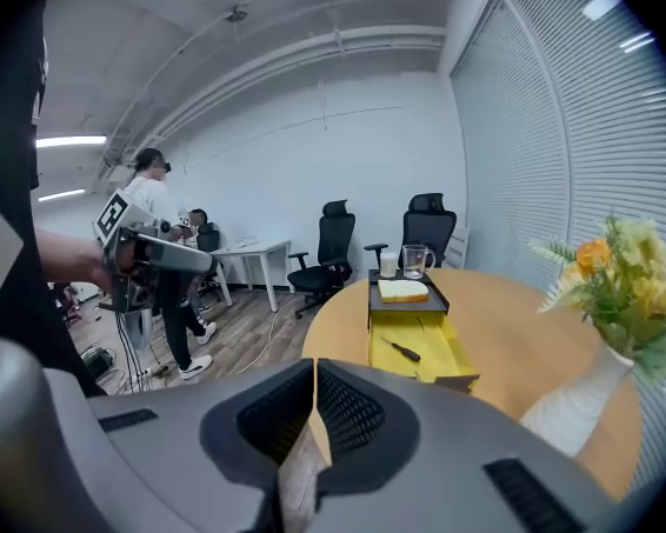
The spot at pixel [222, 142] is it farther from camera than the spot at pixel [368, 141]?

yes

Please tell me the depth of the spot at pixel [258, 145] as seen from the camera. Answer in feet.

6.5 ft, roughly.

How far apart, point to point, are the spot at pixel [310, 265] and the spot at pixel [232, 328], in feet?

It comes to 4.0 ft.

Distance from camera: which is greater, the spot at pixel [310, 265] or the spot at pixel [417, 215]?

The spot at pixel [310, 265] is farther.

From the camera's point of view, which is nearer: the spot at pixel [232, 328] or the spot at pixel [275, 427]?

The spot at pixel [275, 427] is closer to the camera.

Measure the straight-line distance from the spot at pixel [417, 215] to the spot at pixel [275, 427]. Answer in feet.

Estimated: 5.8 ft.

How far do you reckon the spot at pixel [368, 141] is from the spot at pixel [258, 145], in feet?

Straight line: 4.6 ft.

